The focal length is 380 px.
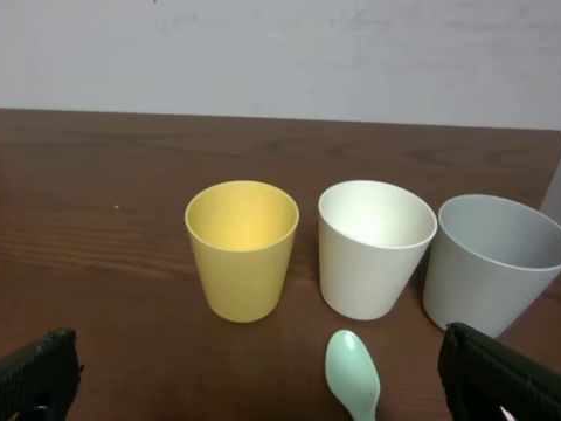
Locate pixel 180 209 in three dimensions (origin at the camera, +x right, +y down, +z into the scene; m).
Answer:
(-0.105, -0.001, 0.391)

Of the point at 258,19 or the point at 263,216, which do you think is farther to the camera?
the point at 258,19

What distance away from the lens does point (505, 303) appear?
0.794 feet

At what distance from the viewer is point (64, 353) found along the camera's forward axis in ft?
0.282

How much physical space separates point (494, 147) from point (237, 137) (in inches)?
13.90

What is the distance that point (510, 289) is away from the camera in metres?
0.232

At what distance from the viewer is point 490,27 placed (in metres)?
0.506

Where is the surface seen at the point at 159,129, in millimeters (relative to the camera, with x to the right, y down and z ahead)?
(-178, -119, 545)

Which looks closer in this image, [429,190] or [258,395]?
[258,395]

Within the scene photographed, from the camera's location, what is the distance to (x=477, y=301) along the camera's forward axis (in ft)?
0.812

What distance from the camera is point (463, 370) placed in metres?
0.088

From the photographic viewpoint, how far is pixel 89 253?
0.331 metres

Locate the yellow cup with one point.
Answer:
[240,248]

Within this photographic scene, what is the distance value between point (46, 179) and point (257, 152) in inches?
10.21

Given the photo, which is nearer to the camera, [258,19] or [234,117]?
[258,19]

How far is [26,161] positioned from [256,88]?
0.327 metres

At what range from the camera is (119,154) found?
1.571ft

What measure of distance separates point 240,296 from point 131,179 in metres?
0.250
